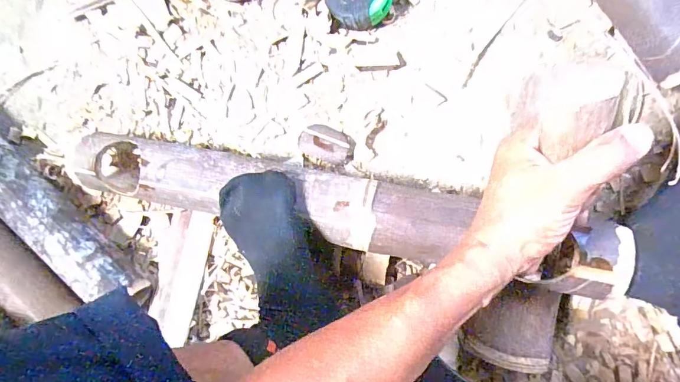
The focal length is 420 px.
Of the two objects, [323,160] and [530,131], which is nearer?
[530,131]

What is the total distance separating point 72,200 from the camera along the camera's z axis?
53.0 centimetres

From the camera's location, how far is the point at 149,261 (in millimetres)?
544

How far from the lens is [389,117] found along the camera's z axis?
1.614ft

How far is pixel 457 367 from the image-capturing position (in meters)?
0.48

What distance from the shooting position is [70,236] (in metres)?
0.50

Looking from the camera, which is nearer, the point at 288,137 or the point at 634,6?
the point at 634,6

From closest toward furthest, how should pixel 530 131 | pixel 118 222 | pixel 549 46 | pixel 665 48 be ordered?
pixel 530 131
pixel 665 48
pixel 549 46
pixel 118 222

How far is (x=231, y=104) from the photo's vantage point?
52.2 centimetres

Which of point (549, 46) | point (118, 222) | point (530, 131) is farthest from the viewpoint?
point (118, 222)

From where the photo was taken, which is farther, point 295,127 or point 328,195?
point 295,127

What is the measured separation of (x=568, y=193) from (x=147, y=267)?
48.6 centimetres

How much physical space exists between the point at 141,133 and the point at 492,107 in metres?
0.43

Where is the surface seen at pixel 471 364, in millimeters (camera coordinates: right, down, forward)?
(148, 194, 475)

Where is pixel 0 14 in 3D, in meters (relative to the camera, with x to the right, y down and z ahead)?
(-0.455, -0.237, 0.567)

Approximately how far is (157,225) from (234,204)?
0.574ft

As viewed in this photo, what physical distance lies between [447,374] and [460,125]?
282mm

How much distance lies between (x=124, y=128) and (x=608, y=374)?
0.64 m

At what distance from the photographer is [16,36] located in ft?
1.86

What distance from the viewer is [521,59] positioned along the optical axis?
1.522 feet

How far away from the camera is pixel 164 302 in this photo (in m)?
0.51

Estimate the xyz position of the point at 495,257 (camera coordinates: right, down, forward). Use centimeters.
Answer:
(10.5, 4.5, 28.7)

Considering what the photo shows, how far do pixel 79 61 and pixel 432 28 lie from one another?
17.83 inches
